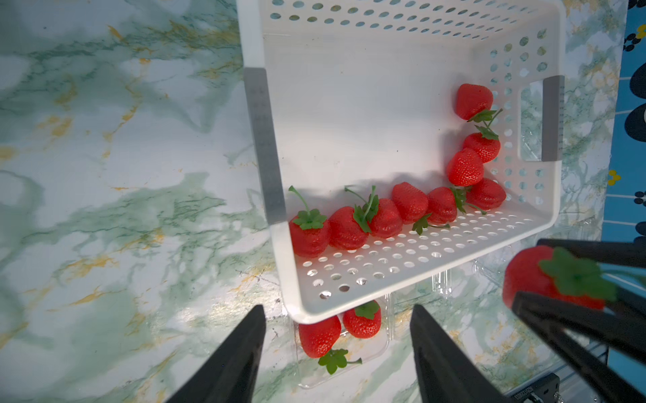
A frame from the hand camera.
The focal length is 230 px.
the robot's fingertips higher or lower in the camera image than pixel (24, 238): lower
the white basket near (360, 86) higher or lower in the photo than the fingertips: higher
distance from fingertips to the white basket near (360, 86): 20 centimetres
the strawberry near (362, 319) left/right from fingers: 3 centimetres right
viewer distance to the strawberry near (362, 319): 23 centimetres
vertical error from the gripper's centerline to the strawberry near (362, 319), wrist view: 12 centimetres down
